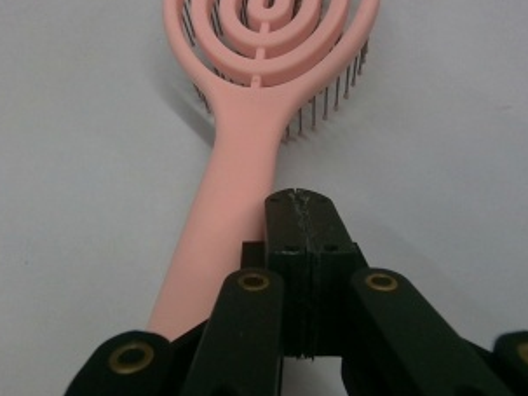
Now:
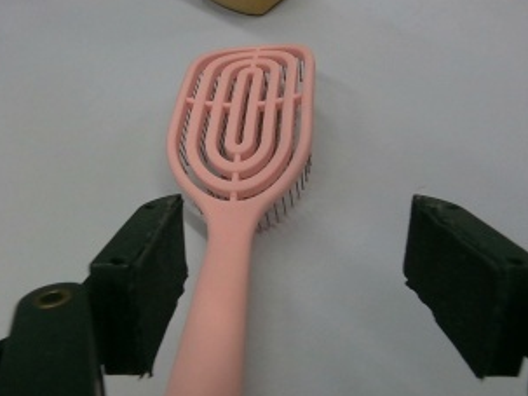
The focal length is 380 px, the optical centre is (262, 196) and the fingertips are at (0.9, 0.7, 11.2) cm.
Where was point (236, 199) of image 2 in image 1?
[259, 85]
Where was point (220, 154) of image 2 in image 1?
[240, 21]
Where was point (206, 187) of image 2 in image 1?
[218, 67]
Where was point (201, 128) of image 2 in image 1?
out of view
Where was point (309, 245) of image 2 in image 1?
[350, 165]
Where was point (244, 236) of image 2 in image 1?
[268, 135]
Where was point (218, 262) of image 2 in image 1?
[228, 166]
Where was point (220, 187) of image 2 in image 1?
[238, 67]
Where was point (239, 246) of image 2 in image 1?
[260, 147]
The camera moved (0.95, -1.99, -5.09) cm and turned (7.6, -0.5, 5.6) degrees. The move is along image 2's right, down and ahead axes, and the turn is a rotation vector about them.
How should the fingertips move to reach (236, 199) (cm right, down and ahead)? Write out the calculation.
In image 1: (259, 85)
Lens distortion: small
Corrected for the turn = (259, 85) rotated by (-7.6, 0.5, -5.6) degrees = (254, 139)
Disparity in y = 139 - 199 = -60 px
Pixels from centre = 139 - 196 = -57 px
Depth = (focal length * move down - pixels from centre * move ahead) / disparity = (380 * (-1.99) - (-57) * (-5.09)) / (-60) = (-756.2 - 290.13) / (-60) = -1046.33 / (-60) = 17.4 cm
Right of the camera = (x - centre x) * depth / focal length = (236 - 262) * 17.4 / 380 = -1.2 cm
Down from the camera = (y - centre y) * depth / focal length = (199 - 196) * 17.4 / 380 = 0.1 cm
From the fingertips = (right, down, depth) - fingertips = (-1.2, 0.1, 17.4) - (0.9, 0.7, 11.2) = (-2.1, -0.6, 6.2) cm
Is that point where the fingertips would close? no
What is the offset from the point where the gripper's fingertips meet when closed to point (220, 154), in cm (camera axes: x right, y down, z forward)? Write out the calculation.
In image 1: (240, 21)
Lens distortion: small
Corrected for the turn = (240, 21) rotated by (-7.6, 0.5, -5.6) degrees = (231, 82)
Disparity in y = 82 - 154 = -72 px
Pixels from centre = 82 - 196 = -114 px
Depth = (focal length * move down - pixels from centre * move ahead) / disparity = (380 * (-1.99) - (-114) * (-5.09)) / (-72) = (-756.2 - 580.26) / (-72) = -1336.46 / (-72) = 18.6 cm
Right of the camera = (x - centre x) * depth / focal length = (220 - 262) * 18.6 / 380 = -2.1 cm
Down from the camera = (y - centre y) * depth / focal length = (154 - 196) * 18.6 / 380 = -2.1 cm
From the fingertips = (right, down, depth) - fingertips = (-2.1, -2.1, 18.6) - (0.9, 0.7, 11.2) = (-3.0, -2.8, 7.4) cm
Is that point where the fingertips would close? no
